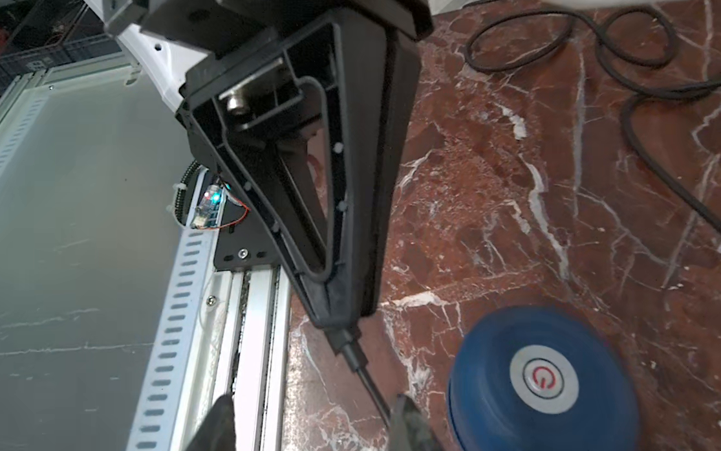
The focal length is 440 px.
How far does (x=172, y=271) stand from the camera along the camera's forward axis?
44.3 centimetres

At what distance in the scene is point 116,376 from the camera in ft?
1.289

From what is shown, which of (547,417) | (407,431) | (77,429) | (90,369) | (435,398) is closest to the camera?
(407,431)

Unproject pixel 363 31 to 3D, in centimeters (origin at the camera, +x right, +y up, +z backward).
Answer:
(0.0, 4.8, -11.1)

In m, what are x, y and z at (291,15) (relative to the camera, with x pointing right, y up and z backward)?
(-0.018, 0.050, -0.105)

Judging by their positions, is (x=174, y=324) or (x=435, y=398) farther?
(x=174, y=324)

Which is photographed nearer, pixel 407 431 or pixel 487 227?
pixel 407 431

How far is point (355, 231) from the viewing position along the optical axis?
0.399 feet

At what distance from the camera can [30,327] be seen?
0.437m

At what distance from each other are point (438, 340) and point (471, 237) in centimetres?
9.3

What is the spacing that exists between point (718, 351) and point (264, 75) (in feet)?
1.191

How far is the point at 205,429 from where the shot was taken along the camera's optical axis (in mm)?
85

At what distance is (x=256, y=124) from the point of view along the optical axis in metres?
0.133

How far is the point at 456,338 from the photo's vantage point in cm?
36.8

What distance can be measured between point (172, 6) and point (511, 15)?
551 millimetres

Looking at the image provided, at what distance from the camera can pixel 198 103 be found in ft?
0.432

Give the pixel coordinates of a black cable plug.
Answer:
[344, 343]

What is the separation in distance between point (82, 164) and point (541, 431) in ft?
1.969
